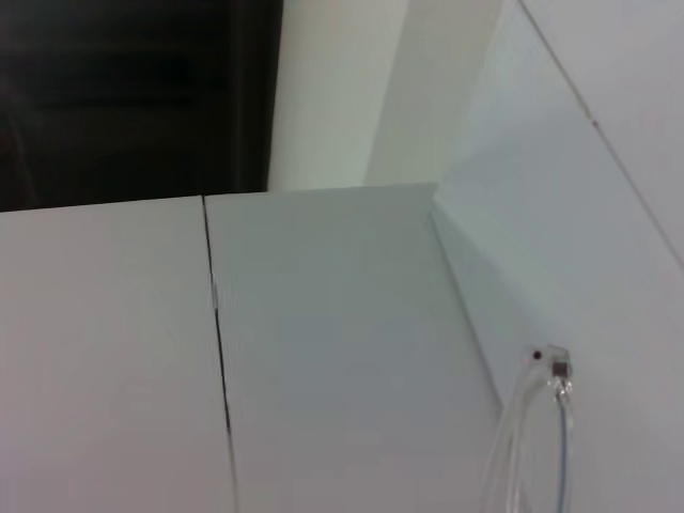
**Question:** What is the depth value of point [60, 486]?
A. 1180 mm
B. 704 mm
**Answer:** B

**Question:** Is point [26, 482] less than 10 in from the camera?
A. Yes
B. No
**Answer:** B

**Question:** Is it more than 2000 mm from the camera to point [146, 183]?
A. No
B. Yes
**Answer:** B

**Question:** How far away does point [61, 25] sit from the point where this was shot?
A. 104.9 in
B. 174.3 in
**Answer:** A

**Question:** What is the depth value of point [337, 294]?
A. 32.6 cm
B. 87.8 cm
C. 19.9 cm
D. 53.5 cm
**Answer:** B

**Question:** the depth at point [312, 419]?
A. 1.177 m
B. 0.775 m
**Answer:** B

